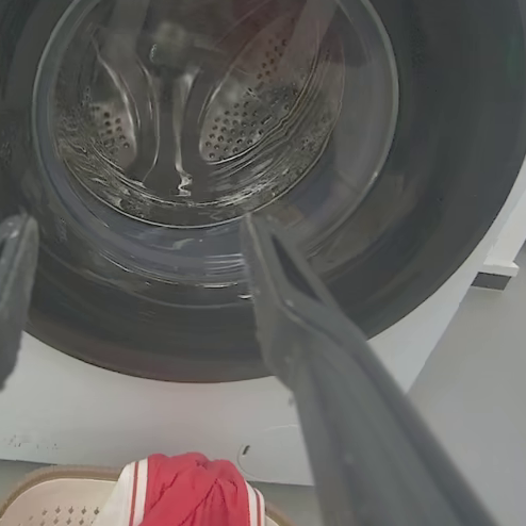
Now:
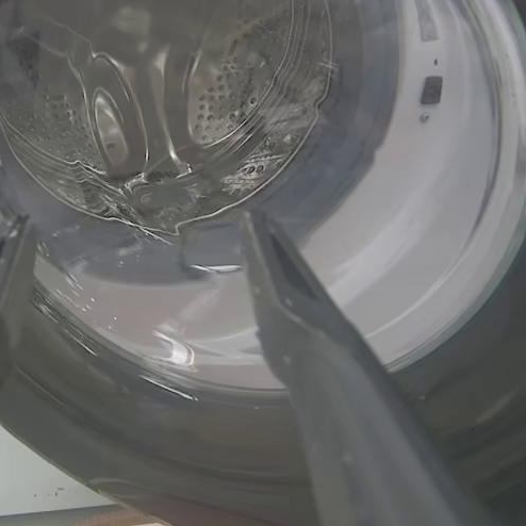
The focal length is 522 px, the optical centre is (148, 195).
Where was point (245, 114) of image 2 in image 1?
[251, 142]
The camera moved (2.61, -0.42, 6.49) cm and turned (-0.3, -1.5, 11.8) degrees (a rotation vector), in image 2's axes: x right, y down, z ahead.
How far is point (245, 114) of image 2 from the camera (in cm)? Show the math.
In image 1: (251, 142)
Lens distortion: small
Without the rotation = (251, 142) rotated by (0.3, 1.5, -11.8) degrees = (252, 117)
Shift in x = 252 - 245 = 7 px, too small to triangulate
Depth by eye ≈ 43.8 cm
